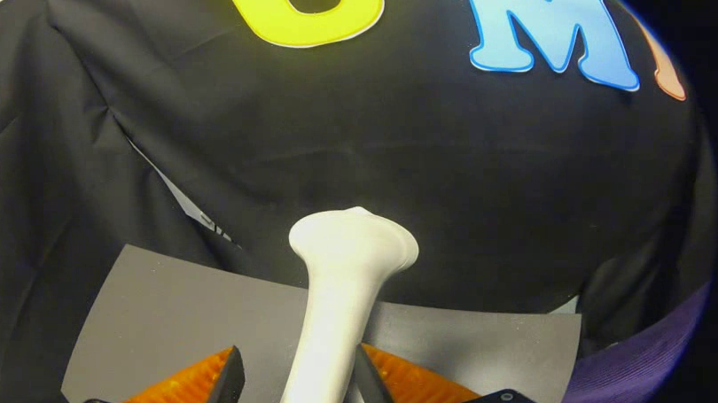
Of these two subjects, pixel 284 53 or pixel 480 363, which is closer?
pixel 480 363

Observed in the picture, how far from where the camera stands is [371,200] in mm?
655

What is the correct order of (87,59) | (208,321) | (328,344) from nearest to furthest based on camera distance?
(328,344) < (208,321) < (87,59)

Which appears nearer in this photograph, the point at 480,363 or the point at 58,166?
the point at 480,363

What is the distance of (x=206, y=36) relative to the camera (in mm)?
438

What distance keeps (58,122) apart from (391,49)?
0.79 meters

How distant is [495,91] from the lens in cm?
44.7

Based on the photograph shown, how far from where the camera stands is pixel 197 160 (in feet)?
2.23

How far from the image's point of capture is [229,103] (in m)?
0.56

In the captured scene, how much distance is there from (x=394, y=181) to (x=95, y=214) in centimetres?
77.8

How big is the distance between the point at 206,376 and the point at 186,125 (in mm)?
687

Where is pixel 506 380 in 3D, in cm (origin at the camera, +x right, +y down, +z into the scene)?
(11.2, 13.0, 14.2)

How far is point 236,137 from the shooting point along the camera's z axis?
628 mm

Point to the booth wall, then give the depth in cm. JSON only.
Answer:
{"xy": [338, 129], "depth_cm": 59.0}

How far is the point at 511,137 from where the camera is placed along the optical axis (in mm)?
495

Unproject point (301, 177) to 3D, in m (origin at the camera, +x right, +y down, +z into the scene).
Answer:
(-0.132, -0.066, 0.673)

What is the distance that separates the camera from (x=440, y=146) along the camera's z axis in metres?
0.56

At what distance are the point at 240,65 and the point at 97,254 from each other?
0.70 metres
